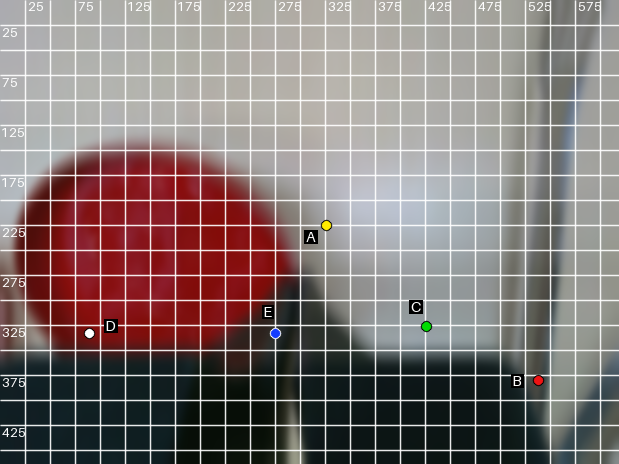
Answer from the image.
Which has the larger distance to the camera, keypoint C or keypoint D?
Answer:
keypoint C
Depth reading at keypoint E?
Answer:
roughly 3.5 inches
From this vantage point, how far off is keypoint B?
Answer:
roughly 7.4 inches
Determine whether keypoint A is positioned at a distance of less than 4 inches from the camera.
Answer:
nope
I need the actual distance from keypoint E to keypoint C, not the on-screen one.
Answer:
roughly 4.8 inches
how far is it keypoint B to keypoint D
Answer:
roughly 8.3 inches
